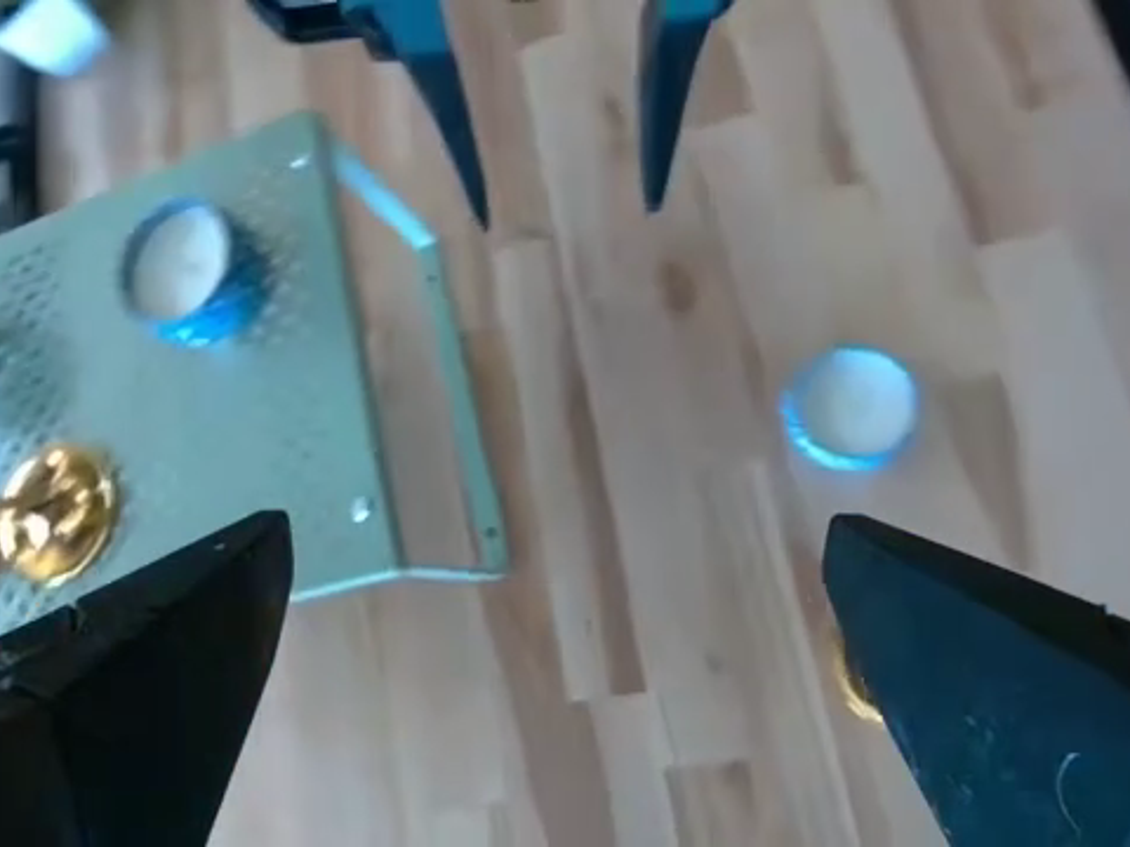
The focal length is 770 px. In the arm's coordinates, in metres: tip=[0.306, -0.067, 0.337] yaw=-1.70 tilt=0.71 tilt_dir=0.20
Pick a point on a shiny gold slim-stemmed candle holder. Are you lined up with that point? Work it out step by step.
Shiny gold slim-stemmed candle holder: pixel (41, 528)
Spot straight below the gripper: (676, 651)
Offset right in the picture ~ -0.279 m
Offset up in the picture ~ 0.051 m
Picture right, in the arm's axes = (cos(yaw), sin(yaw)) = (cos(-1.70), sin(-1.70)) = (-0.129, -0.992)
Picture up, in the arm's axes = (-sin(yaw), cos(yaw)) = (0.992, -0.129)
Move = offset right * picture right + offset up * picture up = -0.279 * (-0.129, -0.992) + 0.051 * (0.992, -0.129) = (0.087, 0.270) m
Target = tip + move = (0.306, -0.067) + (0.087, 0.270) = (0.393, 0.203) m
Distance to move = sqrt(0.087**2 + 0.270**2) = 0.284 m
Lined up (within 0.02 m)? 0.284 >= 0.02, so no
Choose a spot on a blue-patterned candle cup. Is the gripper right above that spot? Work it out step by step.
Blue-patterned candle cup: pixel (191, 262)
Spot straight below the gripper: (676, 651)
Offset right in the picture ~ -0.190 m
Offset up in the picture ~ 0.162 m
Picture right, in the arm's axes = (cos(yaw), sin(yaw)) = (cos(-1.70), sin(-1.70)) = (-0.129, -0.992)
Picture up, in the arm's axes = (-sin(yaw), cos(yaw)) = (0.992, -0.129)
Move = offset right * picture right + offset up * picture up = -0.190 * (-0.129, -0.992) + 0.162 * (0.992, -0.129) = (0.185, 0.168) m
Target = tip + move = (0.306, -0.067) + (0.185, 0.168) = (0.491, 0.101) m
Distance to move = sqrt(0.185**2 + 0.168**2) = 0.250 m
Lined up (within 0.02 m)? 0.250 >= 0.02, so no
